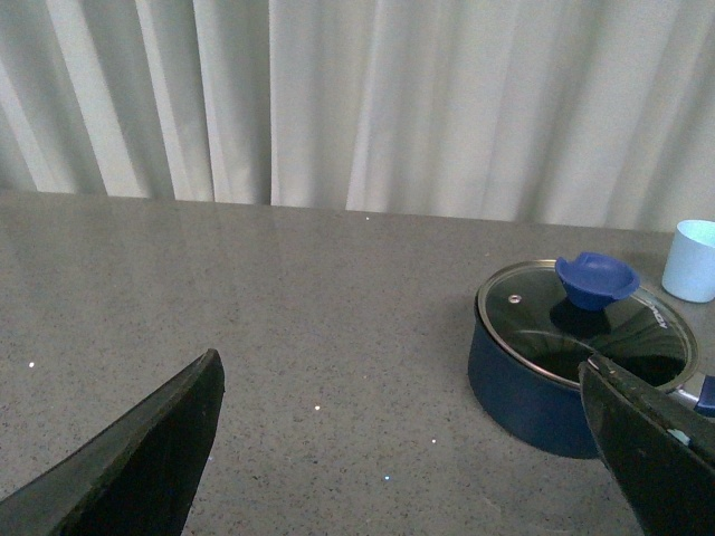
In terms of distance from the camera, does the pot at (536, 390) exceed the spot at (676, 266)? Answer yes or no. No
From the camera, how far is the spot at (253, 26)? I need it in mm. 626 mm
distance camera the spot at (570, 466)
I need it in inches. 14 in
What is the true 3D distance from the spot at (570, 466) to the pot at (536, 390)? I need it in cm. 8 cm
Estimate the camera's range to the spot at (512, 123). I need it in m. 0.64 m
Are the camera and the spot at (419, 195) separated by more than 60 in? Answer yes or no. No
